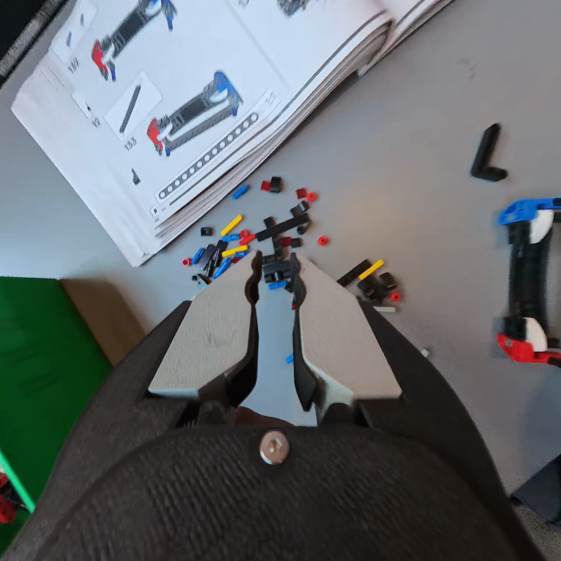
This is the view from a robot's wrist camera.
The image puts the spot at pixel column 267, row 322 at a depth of 22.0 cm.
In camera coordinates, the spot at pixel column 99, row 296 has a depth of 22.9 cm.
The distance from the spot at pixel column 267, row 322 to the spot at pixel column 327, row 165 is 14.6 cm.
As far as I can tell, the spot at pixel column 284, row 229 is 21.0 cm from the camera.
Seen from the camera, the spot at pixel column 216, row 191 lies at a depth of 20.7 cm.
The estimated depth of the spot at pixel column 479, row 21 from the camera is 19.3 cm.
